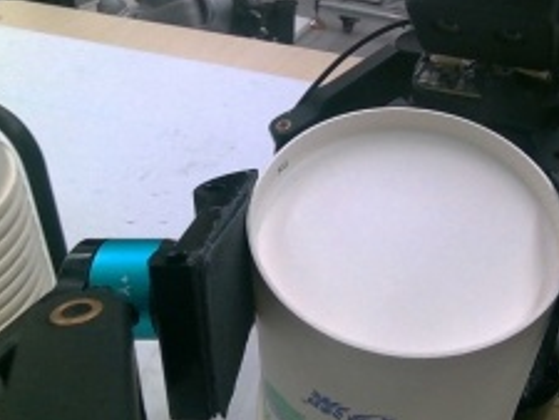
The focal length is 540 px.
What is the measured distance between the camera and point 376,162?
3.92 inches

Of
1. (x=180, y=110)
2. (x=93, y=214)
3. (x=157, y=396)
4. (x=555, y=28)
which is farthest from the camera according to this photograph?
(x=180, y=110)

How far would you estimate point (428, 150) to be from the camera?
0.331 feet

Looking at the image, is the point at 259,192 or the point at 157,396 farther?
the point at 157,396

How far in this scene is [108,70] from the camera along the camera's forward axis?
0.50 metres

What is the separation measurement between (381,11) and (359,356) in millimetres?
2633

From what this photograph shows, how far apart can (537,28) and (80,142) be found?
0.34 meters

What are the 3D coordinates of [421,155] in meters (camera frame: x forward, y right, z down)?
(0.100, 0.027, -0.010)

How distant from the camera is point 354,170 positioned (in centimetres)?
9.9

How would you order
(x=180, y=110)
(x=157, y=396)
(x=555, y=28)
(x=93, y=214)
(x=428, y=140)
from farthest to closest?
(x=180, y=110) → (x=93, y=214) → (x=157, y=396) → (x=555, y=28) → (x=428, y=140)

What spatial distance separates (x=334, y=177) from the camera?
3.88 inches

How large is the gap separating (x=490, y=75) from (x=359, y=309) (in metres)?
0.11

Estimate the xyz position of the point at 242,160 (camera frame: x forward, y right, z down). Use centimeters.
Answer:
(39.5, -2.5, -3.6)

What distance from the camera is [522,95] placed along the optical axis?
0.503ft

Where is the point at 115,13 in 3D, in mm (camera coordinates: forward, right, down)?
(2153, -616, -751)

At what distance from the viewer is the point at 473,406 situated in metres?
0.08

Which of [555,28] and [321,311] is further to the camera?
[555,28]

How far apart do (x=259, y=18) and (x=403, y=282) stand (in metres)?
2.04

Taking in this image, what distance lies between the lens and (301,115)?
177mm

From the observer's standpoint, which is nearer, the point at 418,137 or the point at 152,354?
the point at 418,137

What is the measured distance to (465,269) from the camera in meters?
0.08

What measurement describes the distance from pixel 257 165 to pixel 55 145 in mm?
142
